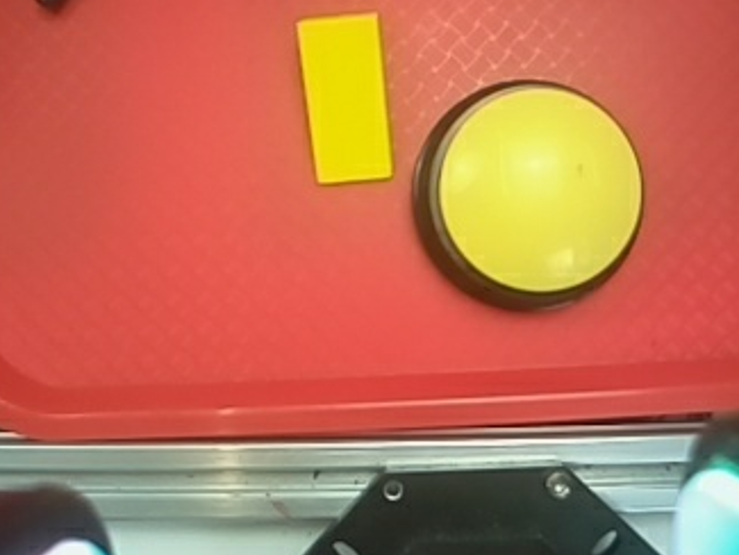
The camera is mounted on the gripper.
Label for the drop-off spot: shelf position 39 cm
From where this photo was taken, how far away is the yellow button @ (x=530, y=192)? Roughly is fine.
approx. 10 in
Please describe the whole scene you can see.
A red tray with a textured surface fills most of the view, holding a flat yellow block and a large yellow dome button with a dark rim. Below the tray's edge there is a silvery metal rail and a black plate with screws. Dark, rounded parts that are probably your gripper's fingertips show at the bottom corners.
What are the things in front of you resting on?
A red plastic tray
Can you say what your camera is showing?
A yellow rectangular block and a round, domed yellow button with a dark base are on a red tray.
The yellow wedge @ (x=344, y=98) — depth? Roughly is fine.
approx. 11 in
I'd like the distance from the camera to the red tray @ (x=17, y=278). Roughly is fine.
approx. 12 in
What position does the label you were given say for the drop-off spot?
The label says 39 cm.
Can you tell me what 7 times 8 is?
It's 56
